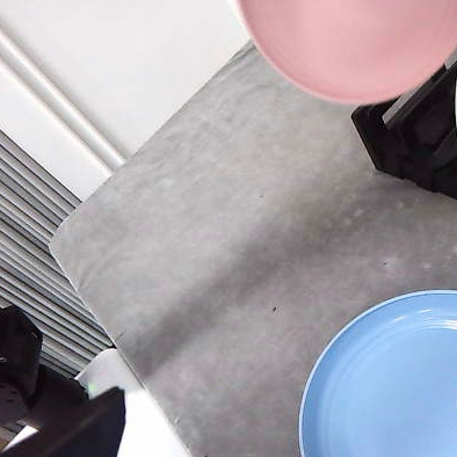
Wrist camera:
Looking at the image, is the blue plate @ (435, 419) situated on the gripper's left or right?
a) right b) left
a
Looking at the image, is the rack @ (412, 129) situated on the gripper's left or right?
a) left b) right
b
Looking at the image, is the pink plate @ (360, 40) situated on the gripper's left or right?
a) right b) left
a
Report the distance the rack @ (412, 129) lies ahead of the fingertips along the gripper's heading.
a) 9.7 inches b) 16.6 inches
b
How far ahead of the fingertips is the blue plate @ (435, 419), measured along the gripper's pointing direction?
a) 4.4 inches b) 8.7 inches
b
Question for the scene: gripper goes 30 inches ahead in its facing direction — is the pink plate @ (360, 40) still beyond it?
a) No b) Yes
a
